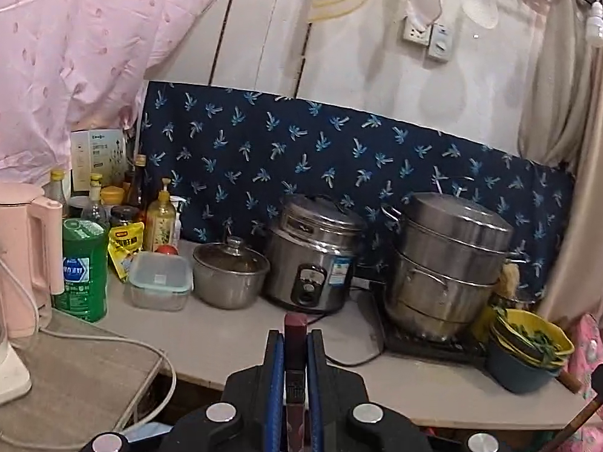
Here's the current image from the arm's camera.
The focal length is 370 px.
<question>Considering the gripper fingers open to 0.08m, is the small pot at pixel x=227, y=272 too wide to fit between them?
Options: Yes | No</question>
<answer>Yes</answer>
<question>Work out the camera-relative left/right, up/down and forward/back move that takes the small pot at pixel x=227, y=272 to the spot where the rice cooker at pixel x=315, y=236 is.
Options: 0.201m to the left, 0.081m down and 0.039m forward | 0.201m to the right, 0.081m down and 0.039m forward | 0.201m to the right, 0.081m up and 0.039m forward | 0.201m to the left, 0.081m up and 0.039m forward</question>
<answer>0.201m to the right, 0.081m up and 0.039m forward</answer>
